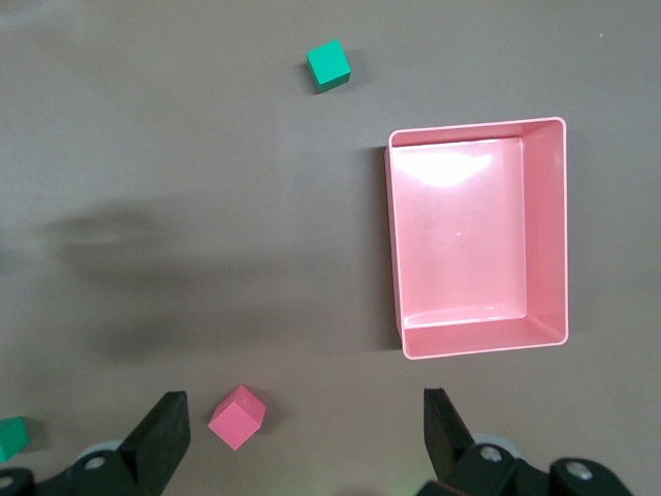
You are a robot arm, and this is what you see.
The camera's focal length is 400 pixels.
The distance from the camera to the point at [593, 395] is 69.6 cm.
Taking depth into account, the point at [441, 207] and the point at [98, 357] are 62.1 cm apart.
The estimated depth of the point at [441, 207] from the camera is 64.2 cm.
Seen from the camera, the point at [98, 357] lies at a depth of 66.6 cm.
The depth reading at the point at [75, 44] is 59.7 cm.
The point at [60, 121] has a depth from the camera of 61.2 cm.
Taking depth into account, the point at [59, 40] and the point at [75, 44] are 2.4 cm apart.
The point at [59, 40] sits 59.6 cm from the camera.
